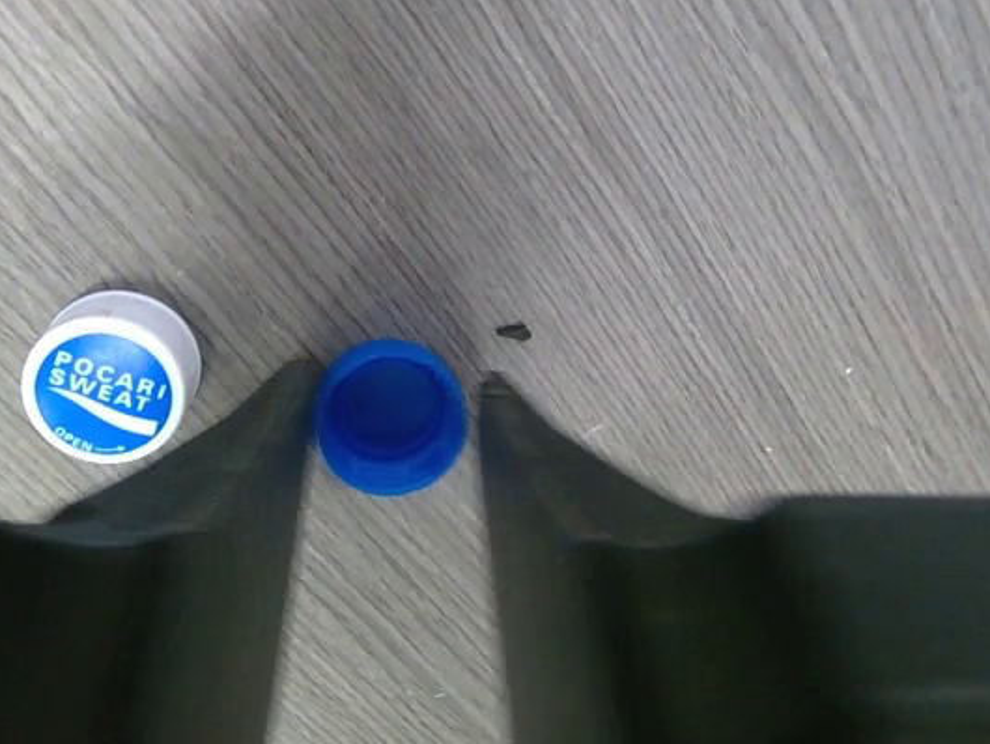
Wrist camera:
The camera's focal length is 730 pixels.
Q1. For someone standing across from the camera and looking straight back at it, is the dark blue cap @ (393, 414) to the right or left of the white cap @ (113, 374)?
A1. left

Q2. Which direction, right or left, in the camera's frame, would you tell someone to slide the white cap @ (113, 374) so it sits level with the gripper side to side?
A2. right

